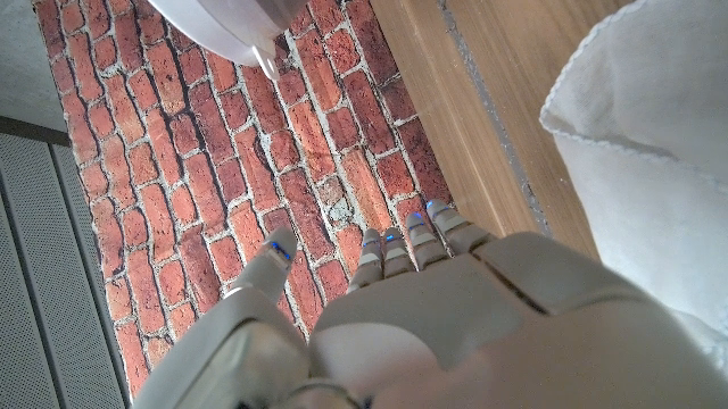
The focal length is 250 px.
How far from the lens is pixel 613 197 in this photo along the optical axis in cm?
14.0

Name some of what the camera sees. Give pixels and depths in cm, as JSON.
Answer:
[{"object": "bucket", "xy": [228, 23], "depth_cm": 14.8}, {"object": "white cloth", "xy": [648, 148], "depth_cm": 11.3}]

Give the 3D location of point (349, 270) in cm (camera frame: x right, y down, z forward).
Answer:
(-1.8, 11.8, 54.0)

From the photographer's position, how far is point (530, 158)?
0.220m

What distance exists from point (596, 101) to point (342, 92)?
497 mm

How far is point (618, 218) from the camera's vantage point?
0.476 ft

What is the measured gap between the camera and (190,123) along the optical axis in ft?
1.978

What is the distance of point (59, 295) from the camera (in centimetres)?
105.1

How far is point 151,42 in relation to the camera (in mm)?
637

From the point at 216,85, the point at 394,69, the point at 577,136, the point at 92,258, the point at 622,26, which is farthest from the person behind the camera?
the point at 92,258

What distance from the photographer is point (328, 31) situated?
575 millimetres

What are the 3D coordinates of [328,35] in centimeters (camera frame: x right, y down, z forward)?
(-6.9, -36.7, 57.5)

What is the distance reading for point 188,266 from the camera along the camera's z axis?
1.874 feet

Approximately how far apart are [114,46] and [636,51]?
978 millimetres

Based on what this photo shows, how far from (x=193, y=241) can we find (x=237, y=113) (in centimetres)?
28.9

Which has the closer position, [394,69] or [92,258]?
[394,69]

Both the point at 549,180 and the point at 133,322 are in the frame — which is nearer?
the point at 549,180

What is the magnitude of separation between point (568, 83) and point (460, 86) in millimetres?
168
